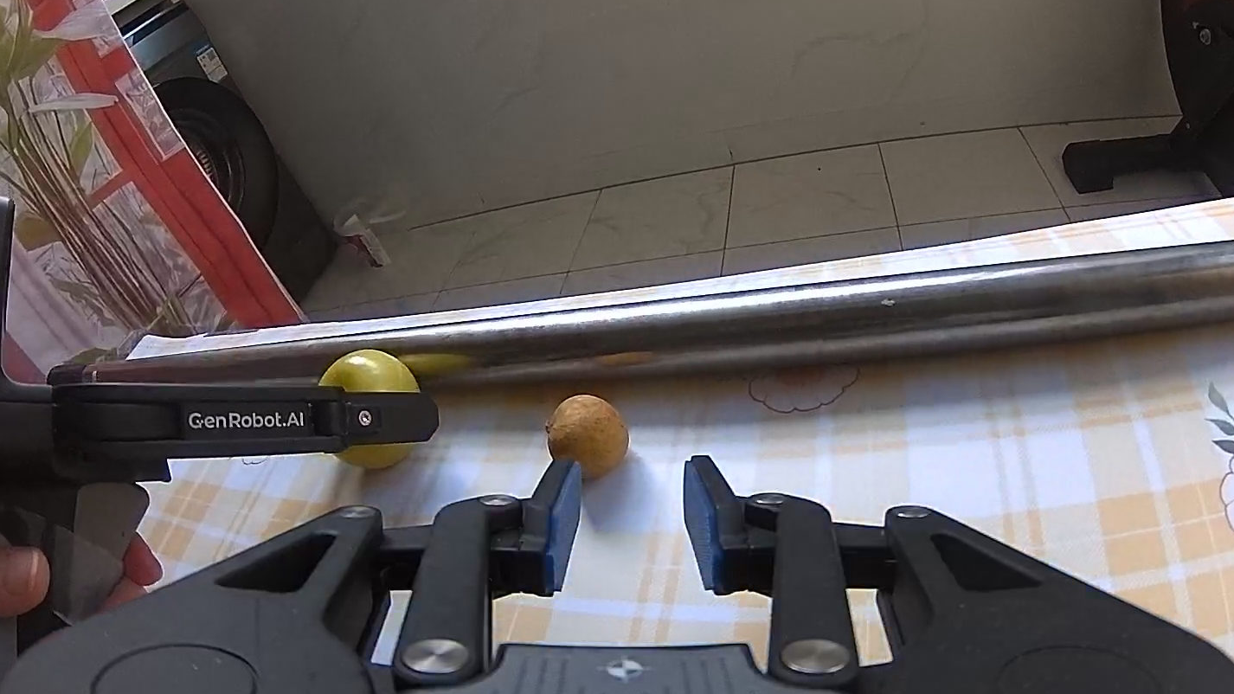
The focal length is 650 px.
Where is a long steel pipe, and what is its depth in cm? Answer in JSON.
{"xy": [1107, 292], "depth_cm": 16.8}
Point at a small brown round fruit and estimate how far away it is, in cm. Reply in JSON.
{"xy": [588, 433], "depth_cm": 20.4}
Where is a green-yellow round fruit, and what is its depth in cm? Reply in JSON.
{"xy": [367, 370], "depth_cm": 23.3}
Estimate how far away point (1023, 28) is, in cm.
92.7
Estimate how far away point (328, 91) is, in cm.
134.3
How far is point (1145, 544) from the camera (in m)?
0.124
